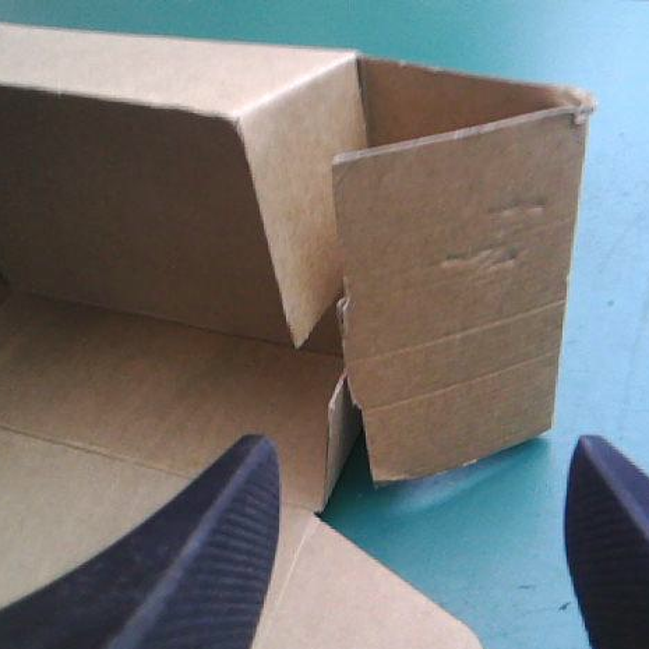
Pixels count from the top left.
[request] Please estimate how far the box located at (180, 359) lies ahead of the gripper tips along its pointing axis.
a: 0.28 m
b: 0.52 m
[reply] a
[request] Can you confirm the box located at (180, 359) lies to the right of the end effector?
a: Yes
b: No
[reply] b
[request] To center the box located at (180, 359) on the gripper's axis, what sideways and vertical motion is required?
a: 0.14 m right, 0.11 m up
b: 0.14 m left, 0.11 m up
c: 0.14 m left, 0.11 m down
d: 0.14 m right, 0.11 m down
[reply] c
